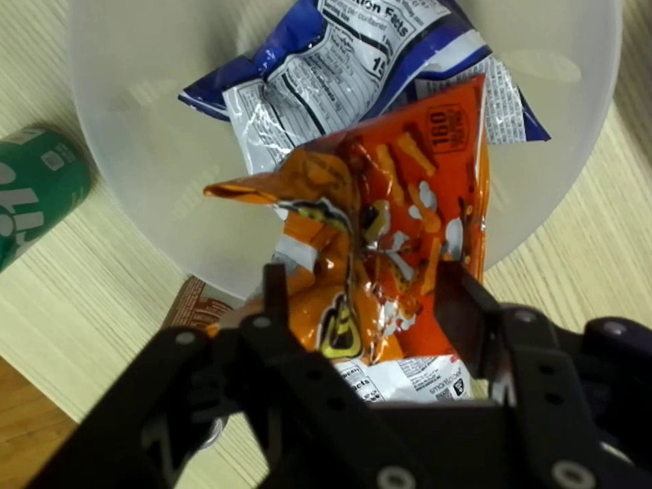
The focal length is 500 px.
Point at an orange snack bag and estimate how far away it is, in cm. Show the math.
Location: (380, 187)
Edges: (343, 131), (430, 355)
Size in pixels = √((430 - 343)² + (355 - 131)²) = 240 px
Actual size ≈ 9.1 cm
Distance from the camera = focal length × actual size / size in pixels = 500 × 9.1 / 240 = 19.0 cm
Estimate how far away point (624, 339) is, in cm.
11.1
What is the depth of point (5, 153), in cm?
26.0
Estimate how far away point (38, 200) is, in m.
0.258
